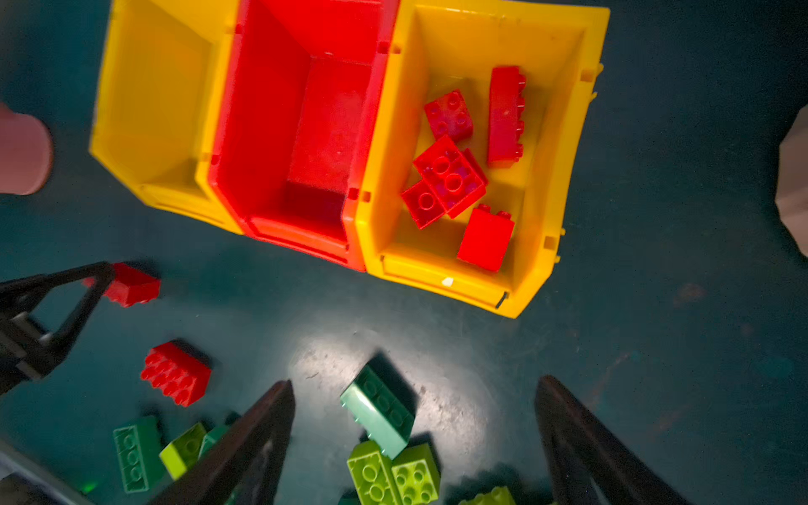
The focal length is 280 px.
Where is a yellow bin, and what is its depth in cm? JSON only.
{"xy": [455, 39], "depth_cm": 19.2}
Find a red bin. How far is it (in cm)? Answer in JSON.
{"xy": [309, 48], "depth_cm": 25.1}
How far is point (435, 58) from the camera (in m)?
0.218
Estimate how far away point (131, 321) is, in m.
0.330
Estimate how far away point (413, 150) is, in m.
0.238
